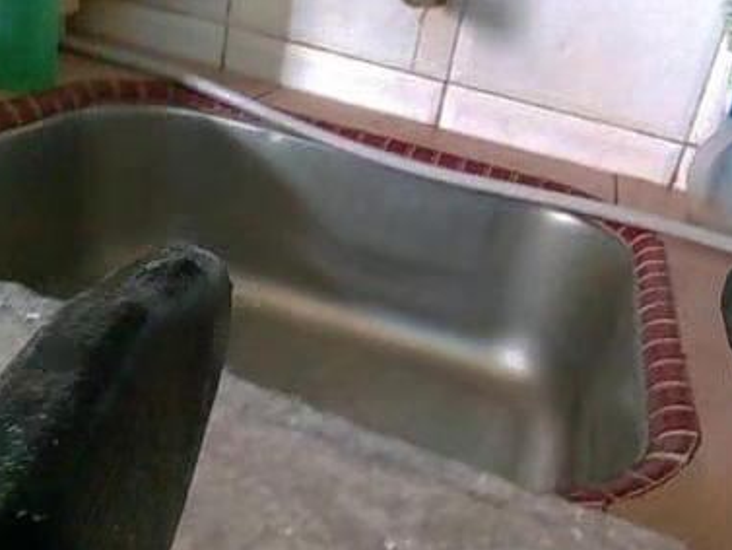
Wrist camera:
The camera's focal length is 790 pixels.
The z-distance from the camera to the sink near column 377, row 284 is 599 millimeters.
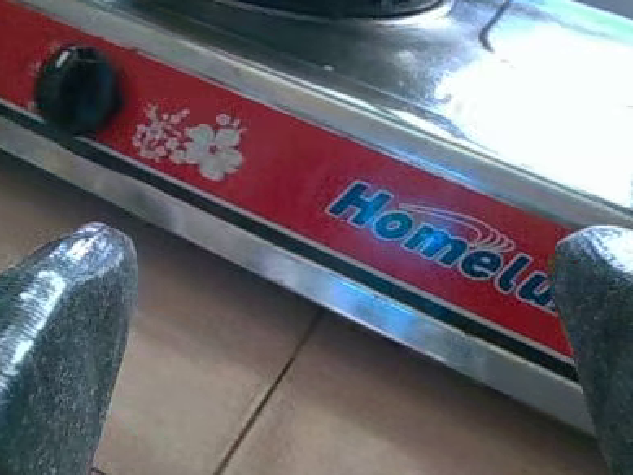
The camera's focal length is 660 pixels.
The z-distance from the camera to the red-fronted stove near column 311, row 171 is 283 millimeters.
